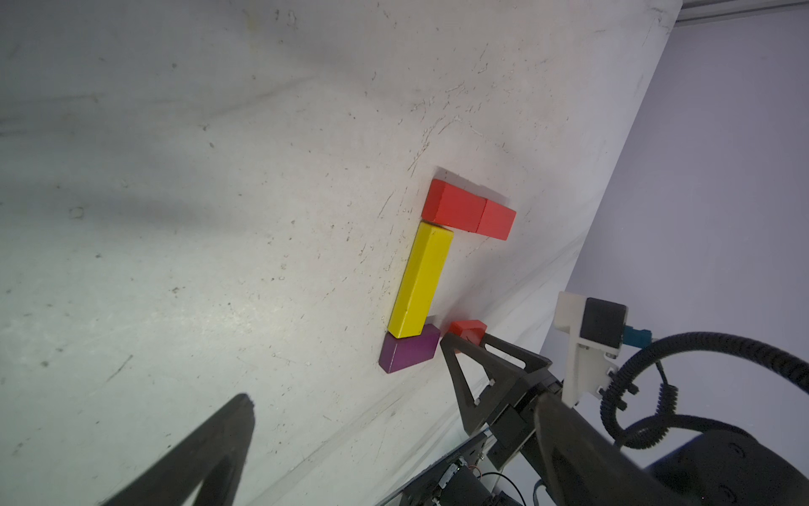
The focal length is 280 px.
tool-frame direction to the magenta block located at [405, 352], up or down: down
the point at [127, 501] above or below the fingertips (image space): below
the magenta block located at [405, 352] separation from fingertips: 15 cm
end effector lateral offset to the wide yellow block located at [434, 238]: 3 cm right
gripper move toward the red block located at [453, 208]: 4 cm right, 2 cm up, 15 cm forward
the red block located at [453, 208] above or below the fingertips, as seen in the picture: above
